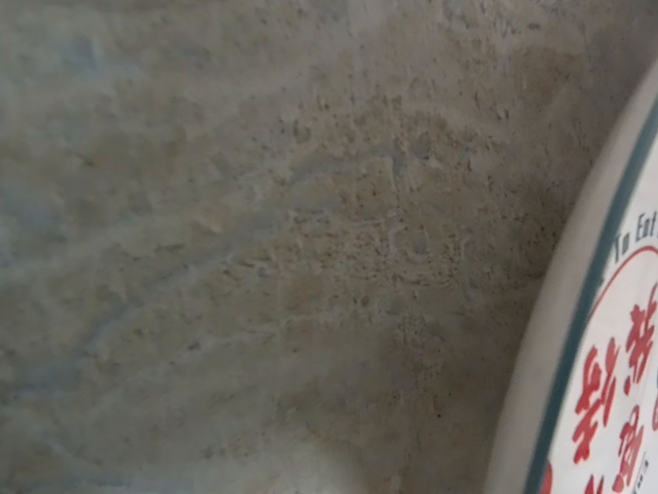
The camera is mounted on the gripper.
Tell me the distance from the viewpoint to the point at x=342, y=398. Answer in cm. 11.1 centimetres
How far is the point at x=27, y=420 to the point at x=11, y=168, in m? 0.032 metres
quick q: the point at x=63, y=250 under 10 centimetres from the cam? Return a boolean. True
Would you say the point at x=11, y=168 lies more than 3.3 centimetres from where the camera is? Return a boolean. True
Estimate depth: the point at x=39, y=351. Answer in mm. 84 millimetres
